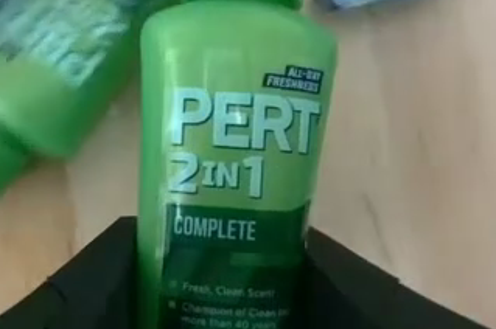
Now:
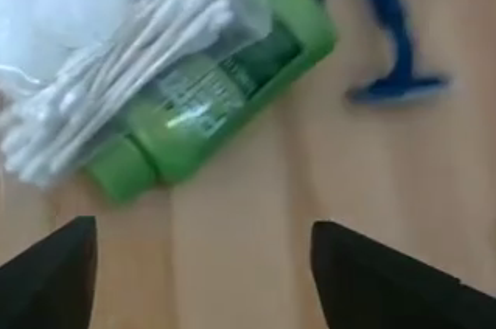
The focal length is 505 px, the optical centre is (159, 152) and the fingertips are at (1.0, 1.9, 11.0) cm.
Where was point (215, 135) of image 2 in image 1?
[91, 81]
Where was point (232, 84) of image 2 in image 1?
[103, 0]
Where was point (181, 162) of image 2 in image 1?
[47, 127]
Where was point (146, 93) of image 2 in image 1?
out of view
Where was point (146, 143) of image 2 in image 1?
out of view
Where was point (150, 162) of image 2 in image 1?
[3, 135]
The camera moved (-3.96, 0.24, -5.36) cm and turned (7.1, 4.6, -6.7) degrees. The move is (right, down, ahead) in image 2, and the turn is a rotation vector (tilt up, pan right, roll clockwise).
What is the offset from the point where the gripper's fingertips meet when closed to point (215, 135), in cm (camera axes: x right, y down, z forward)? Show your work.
Same point in image 1: (91, 81)
Lens distortion: small
With the camera's turn undone = (91, 81) rotated by (-7.1, -4.6, 6.7) degrees = (55, 134)
Shift in x = 55 - 215 = -160 px
Pixels from centre = 55 - 159 = -104 px
Depth = (focal length · move right - pixels from centre · move ahead) / shift = (505 · (-3.96) - (-104) · (-5.36)) / (-160) = (-1999.8 - 557.44) / (-160) = -2557.24 / (-160) = 16.0 cm
Right of the camera = (x - centre x) · depth / focal length = (215 - 159) · 16.0 / 505 = 1.8 cm
Down from the camera = (y - centre y) · depth / focal length = (135 - 152) · 16.0 / 505 = -0.5 cm
From the fingertips = (right, down, depth) - fingertips = (1.8, -0.5, 16.0) - (1.0, 1.9, 11.0) = (0.8, -2.4, 5.0) cm
Between the fingers? no
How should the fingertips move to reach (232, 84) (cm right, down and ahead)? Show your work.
Same point in image 1: (103, 0)
Lens distortion: small
With the camera's turn undone = (103, 0) rotated by (-7.1, -4.6, 6.7) degrees = (78, 57)
Shift in x = 78 - 232 = -154 px
Pixels from centre = 78 - 159 = -81 px
Depth = (focal length · move right - pixels from centre · move ahead) / shift = (505 · (-3.96) - (-81) · (-5.36)) / (-154) = (-1999.8 - 434.16) / (-154) = -2433.96 / (-154) = 15.8 cm
Right of the camera = (x - centre x) · depth / focal length = (232 - 159) · 15.8 / 505 = 2.3 cm
Down from the camera = (y - centre y) · depth / focal length = (84 - 152) · 15.8 / 505 = -2.1 cm
From the fingertips = (right, down, depth) - fingertips = (2.3, -2.1, 15.8) - (1.0, 1.9, 11.0) = (1.3, -4.0, 4.8) cm
Between the fingers? no
